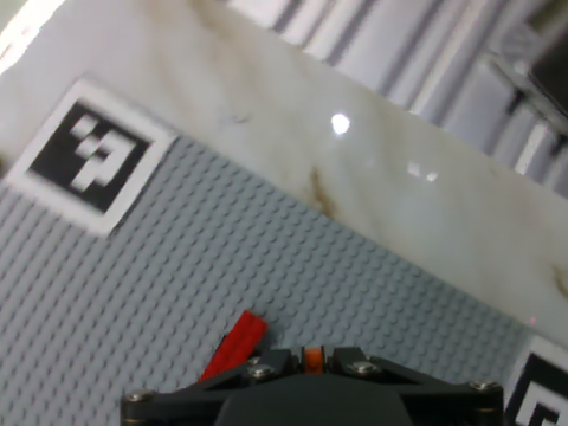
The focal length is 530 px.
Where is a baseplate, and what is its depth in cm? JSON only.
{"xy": [85, 317], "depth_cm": 29.8}
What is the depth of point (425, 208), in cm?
33.7
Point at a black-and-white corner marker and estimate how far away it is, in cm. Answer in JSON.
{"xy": [94, 154], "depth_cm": 31.0}
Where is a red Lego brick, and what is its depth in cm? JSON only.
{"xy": [243, 337], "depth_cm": 29.4}
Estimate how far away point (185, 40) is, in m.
0.33
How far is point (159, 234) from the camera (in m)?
0.31
